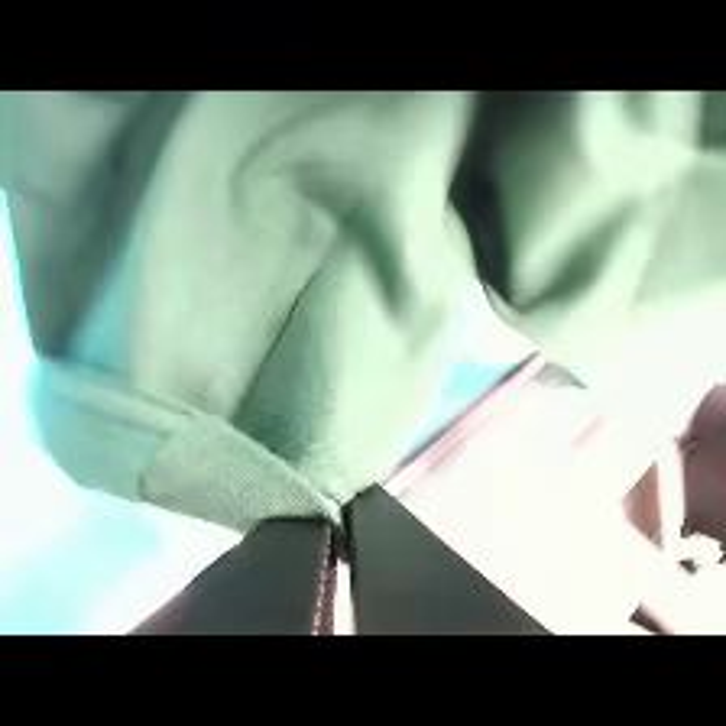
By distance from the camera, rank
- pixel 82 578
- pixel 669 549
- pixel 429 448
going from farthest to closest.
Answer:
pixel 669 549, pixel 429 448, pixel 82 578

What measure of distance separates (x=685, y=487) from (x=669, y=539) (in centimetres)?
4.9

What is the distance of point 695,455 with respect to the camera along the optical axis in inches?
25.21

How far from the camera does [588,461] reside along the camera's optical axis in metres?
0.59

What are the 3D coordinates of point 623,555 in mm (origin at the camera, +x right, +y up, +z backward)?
(208, -132, -567)

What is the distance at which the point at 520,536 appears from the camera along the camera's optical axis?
0.55 m

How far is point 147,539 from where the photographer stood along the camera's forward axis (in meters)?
0.36

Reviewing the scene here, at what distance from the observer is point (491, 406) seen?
509 millimetres

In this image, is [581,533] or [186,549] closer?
[186,549]

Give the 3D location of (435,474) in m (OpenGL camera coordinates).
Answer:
(0.061, -0.062, -0.488)

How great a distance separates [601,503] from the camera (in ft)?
1.93

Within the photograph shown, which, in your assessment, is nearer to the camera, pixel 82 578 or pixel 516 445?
pixel 82 578

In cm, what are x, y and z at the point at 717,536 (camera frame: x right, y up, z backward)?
(32.6, -13.8, -66.9)

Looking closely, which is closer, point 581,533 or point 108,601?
point 108,601

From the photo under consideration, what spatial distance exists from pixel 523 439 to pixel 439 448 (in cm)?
7.1

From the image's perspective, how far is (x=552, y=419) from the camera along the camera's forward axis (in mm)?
539

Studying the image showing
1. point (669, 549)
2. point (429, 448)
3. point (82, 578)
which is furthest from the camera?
point (669, 549)

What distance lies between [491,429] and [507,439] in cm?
1.3

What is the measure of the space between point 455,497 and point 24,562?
0.27m

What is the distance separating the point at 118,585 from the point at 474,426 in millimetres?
247

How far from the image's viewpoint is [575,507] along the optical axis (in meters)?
0.57

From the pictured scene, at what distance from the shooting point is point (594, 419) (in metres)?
0.58

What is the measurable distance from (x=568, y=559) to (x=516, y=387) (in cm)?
15.9
